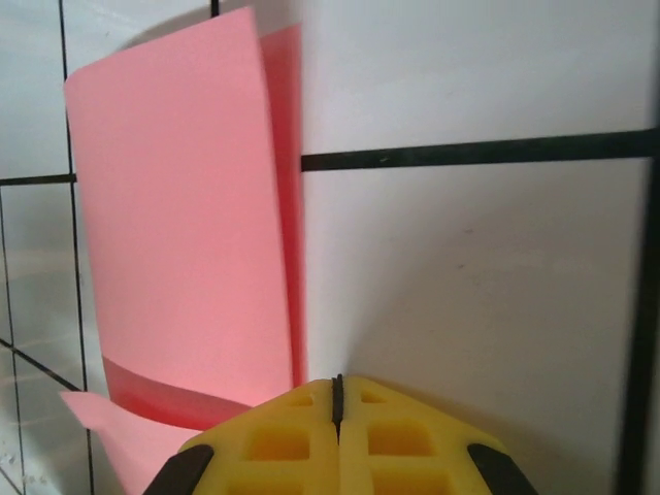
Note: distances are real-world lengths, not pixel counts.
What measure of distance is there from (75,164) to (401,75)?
136 mm

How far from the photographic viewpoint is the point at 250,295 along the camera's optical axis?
0.109m

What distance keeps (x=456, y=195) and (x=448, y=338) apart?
0.028 m

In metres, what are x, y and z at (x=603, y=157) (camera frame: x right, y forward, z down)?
(0.042, 0.062, -0.015)

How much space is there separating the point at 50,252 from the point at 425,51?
200mm

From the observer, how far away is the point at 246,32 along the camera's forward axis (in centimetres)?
10.0

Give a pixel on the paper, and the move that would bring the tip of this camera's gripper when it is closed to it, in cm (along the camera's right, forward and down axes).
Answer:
(187, 228), offset (-4.4, 2.6, -4.1)

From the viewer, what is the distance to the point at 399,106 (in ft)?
0.267

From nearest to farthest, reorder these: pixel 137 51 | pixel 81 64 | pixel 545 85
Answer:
1. pixel 545 85
2. pixel 137 51
3. pixel 81 64

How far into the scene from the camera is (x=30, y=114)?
197mm

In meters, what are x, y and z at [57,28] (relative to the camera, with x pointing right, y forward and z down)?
(-0.115, 0.170, -0.094)

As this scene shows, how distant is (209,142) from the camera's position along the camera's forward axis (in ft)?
0.359

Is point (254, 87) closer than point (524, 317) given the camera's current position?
No

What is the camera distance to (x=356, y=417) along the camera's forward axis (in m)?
0.072

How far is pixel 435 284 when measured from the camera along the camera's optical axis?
8.0 cm

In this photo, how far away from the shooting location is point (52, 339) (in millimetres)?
207

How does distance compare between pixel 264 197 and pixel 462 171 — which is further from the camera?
pixel 264 197

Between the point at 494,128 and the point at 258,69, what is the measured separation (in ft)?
0.192
